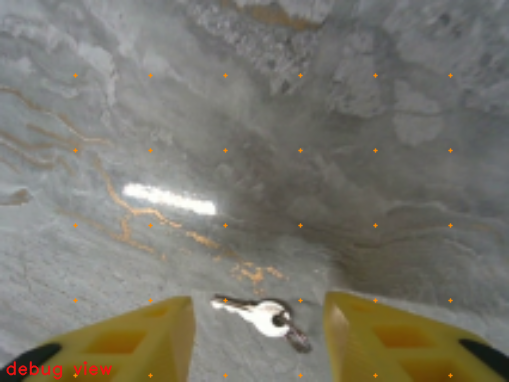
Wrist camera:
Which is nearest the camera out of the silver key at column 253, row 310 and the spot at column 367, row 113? the spot at column 367, row 113
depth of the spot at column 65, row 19 3.6 inches
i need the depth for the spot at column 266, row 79 3.3 inches
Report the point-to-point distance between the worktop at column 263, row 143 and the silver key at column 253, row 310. 2.5 inches
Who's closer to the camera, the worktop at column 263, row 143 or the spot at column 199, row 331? the worktop at column 263, row 143
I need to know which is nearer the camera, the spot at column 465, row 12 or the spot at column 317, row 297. the spot at column 465, row 12
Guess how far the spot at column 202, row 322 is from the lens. 4.9 inches
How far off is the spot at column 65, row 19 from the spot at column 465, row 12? 4.1 inches
